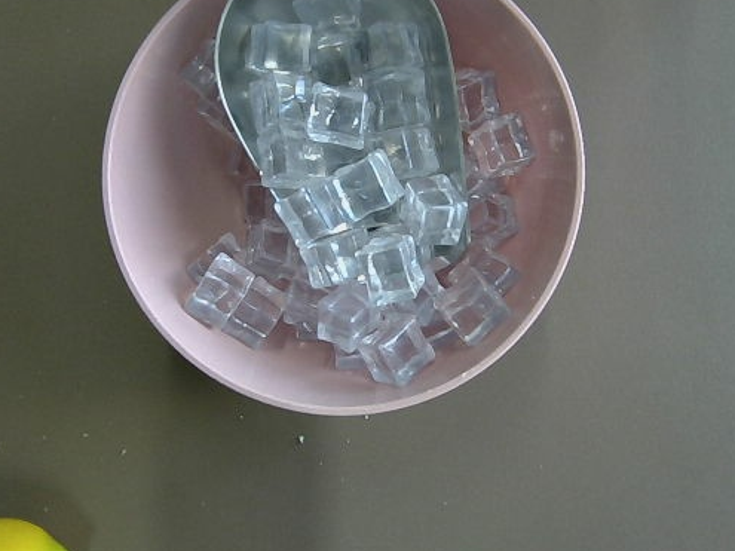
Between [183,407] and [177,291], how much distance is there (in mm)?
96

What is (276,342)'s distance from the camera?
0.331 metres

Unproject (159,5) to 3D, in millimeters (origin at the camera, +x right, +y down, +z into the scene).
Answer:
(-119, -155, 387)

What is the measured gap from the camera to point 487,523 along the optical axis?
0.372 metres

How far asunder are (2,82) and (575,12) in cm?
32.7

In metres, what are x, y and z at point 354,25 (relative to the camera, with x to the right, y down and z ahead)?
(-0.006, -0.107, 0.290)

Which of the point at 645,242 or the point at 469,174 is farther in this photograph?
the point at 645,242

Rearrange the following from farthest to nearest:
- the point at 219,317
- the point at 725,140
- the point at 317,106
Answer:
the point at 725,140 → the point at 219,317 → the point at 317,106

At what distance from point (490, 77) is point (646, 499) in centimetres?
23.5

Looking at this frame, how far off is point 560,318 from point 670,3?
183 mm

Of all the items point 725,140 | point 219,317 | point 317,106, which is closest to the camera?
point 317,106

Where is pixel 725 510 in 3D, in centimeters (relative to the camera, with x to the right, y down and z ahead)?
(18.8, 12.4, 36.6)

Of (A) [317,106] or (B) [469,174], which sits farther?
(B) [469,174]

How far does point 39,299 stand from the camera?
38.7 cm

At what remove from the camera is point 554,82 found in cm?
28.0

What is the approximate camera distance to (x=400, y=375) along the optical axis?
29.6 cm

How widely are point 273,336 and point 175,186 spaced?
0.086 metres

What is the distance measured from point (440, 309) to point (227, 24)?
15.0 centimetres

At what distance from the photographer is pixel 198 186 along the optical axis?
0.344 m

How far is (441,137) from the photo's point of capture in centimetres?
28.9

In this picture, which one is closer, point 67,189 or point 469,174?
point 469,174

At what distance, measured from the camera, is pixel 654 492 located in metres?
0.368

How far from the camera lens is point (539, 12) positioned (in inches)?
14.79
